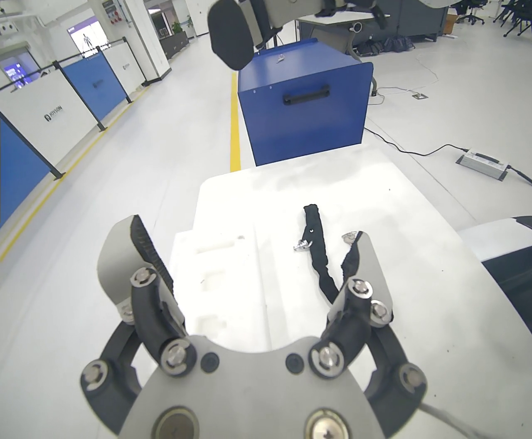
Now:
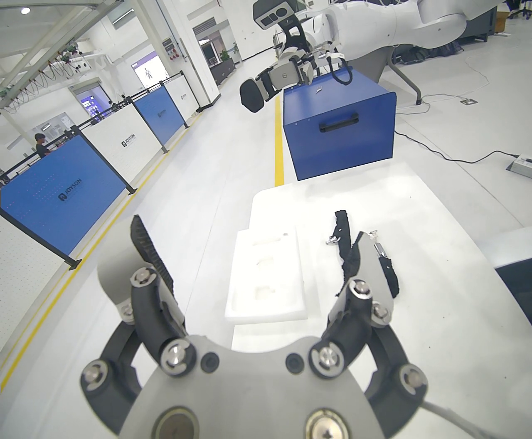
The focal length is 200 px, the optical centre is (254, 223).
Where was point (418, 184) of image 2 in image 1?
[395, 174]
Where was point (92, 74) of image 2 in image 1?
[20, 38]
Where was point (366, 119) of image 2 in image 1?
[338, 93]
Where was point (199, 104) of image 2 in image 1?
[145, 78]
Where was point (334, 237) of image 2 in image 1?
[304, 241]
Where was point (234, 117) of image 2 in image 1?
[185, 95]
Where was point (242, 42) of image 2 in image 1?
[197, 16]
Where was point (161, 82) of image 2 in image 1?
[98, 47]
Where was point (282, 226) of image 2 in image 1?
[236, 226]
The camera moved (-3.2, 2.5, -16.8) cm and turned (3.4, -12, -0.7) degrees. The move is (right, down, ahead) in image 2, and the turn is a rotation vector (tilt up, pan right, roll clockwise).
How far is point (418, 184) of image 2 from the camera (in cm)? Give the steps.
In image 1: (395, 174)
Lens distortion: too large to triangulate
Depth by eye ≈ 61.2 cm
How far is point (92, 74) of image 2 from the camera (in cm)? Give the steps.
In image 1: (20, 38)
Lens distortion: too large to triangulate
Depth by eye ≈ 477.4 cm
